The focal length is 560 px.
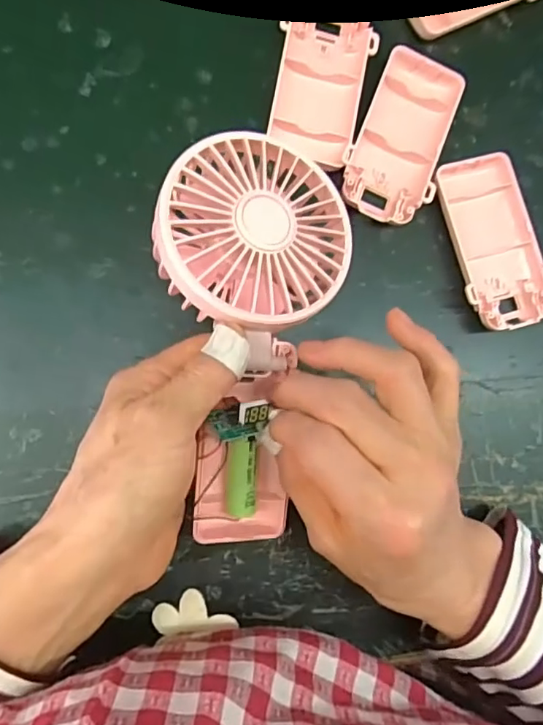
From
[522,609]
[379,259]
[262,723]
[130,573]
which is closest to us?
[262,723]

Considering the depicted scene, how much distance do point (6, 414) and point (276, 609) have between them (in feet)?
0.548

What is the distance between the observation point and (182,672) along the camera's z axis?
0.650ft

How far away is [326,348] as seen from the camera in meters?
0.230

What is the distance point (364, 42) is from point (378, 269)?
12.3 cm

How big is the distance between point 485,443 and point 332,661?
147 mm

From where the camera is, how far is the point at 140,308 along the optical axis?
28.9cm

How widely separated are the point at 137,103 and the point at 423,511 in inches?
9.82

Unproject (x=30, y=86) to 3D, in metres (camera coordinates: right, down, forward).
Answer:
(-0.125, -0.142, 0.290)

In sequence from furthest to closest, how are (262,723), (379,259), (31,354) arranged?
(379,259) → (31,354) → (262,723)

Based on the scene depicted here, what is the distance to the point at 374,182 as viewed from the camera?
311 millimetres

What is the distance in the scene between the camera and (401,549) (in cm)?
20.4

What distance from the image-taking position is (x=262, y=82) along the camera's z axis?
0.307 meters

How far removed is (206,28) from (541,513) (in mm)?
322

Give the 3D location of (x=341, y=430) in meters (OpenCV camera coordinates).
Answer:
(0.027, 0.026, 0.216)

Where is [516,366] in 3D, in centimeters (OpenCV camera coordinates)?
(13.8, 0.2, 31.6)

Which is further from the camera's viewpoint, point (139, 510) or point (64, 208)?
point (64, 208)

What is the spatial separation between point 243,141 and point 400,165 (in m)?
0.103

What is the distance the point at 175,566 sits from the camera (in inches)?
11.10

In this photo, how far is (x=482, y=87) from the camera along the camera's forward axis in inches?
12.88

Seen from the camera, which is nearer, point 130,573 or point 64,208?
point 130,573

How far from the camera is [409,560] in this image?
209 millimetres

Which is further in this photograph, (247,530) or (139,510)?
(247,530)
